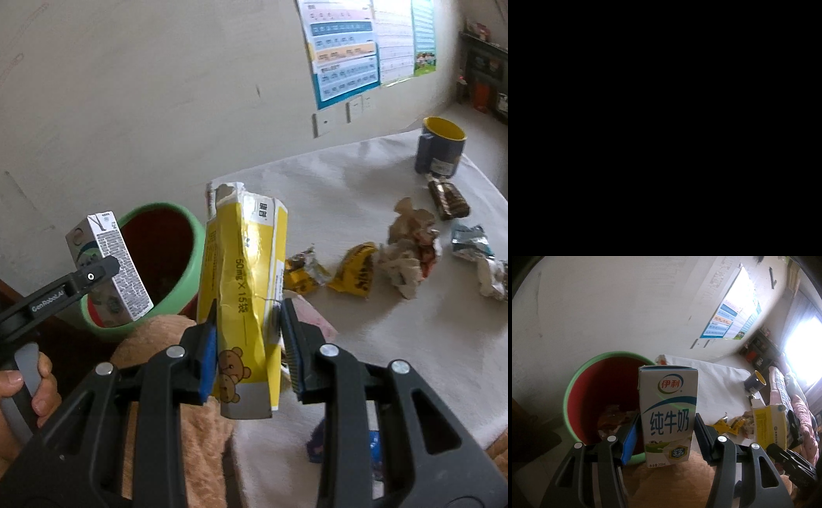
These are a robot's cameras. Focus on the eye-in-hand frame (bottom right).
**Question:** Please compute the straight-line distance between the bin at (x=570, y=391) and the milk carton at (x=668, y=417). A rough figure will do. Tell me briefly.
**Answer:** Close to 21 cm.

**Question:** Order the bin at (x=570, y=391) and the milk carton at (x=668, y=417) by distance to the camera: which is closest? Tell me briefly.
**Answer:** The milk carton is nearer.

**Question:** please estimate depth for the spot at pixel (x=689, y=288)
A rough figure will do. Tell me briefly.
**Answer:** Roughly 33 cm.

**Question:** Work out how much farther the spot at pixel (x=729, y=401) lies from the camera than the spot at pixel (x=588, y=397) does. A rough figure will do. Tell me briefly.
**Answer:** Around 10 cm, I think.

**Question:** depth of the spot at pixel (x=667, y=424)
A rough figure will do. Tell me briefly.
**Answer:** Somewhere near 10 cm.

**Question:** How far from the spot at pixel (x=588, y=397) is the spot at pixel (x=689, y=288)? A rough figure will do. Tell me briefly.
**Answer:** Just about 50 cm.

